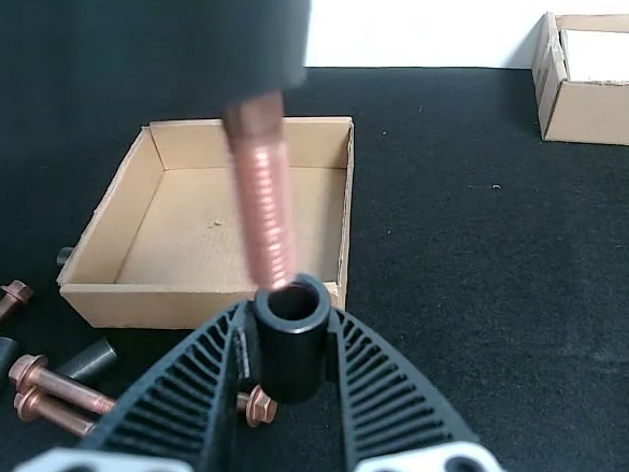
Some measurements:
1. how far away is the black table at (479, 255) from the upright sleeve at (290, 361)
Roughly 20.8 cm.
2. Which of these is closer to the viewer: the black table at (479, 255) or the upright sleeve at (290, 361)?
It's the upright sleeve.
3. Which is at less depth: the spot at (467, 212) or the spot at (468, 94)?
Should be the spot at (467, 212).
